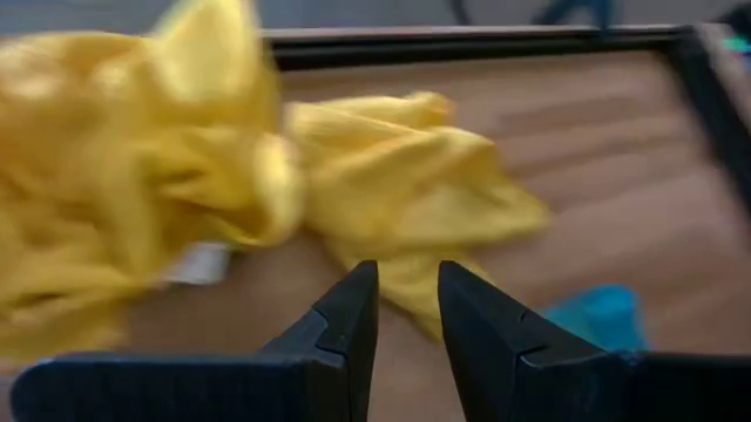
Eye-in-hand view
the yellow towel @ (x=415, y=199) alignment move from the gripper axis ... 20 millimetres to the right / 38 millimetres down.
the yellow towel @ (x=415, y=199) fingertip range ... 201 millimetres.
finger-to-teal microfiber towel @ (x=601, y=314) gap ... 313 millimetres.
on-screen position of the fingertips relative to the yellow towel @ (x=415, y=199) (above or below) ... Below.
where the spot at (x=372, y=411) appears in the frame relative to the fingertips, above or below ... Below.
